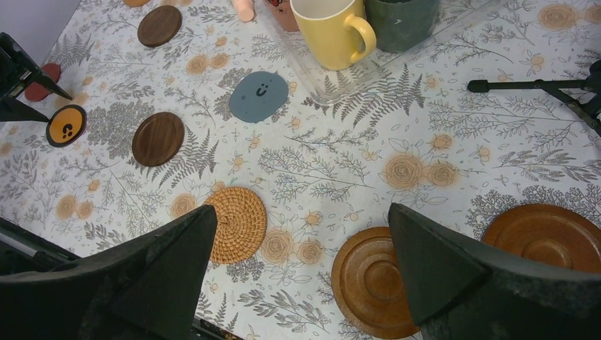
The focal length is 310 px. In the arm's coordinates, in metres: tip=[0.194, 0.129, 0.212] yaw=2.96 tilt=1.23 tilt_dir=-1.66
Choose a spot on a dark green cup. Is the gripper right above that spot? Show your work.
Dark green cup: pixel (404, 21)
Going straight down, the gripper lands at: (354, 250)
Error right in the picture ≈ 0.079 m
Error up in the picture ≈ 0.246 m
Picture right, in the arm's axes = (cos(yaw), sin(yaw)) = (cos(2.96), sin(2.96)) = (-0.984, 0.181)
Picture up, in the arm's axes = (-sin(yaw), cos(yaw)) = (-0.181, -0.984)
Move = error right · picture right + error up · picture up = 0.079 · (-0.984, 0.181) + 0.246 · (-0.181, -0.984) = (-0.122, -0.228) m
Goal = tip + move = (0.194, 0.129) + (-0.122, -0.228) = (0.072, -0.099) m
Length of the move = √((-0.122)² + (-0.228)²) = 0.259 m
Lined up (within 0.02 m)? 0.259 ≥ 0.02, so no
